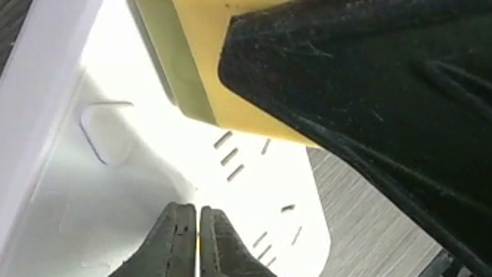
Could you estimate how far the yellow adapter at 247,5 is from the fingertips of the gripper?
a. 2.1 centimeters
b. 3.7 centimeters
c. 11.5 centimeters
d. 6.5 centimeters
d.

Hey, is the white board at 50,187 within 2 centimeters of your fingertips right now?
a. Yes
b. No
b.

